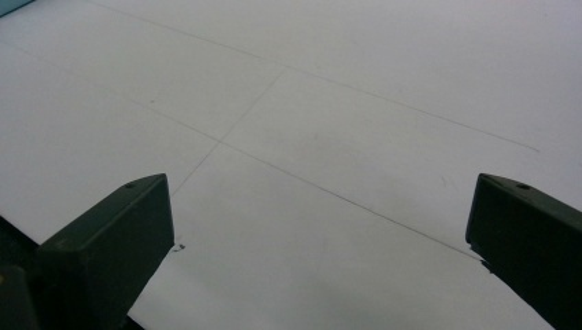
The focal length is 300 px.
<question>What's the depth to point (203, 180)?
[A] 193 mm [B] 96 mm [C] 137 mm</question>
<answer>[A]</answer>
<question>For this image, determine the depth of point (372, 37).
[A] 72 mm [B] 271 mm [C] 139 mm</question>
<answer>[B]</answer>
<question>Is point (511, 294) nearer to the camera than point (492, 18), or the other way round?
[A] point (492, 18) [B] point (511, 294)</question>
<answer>[B]</answer>
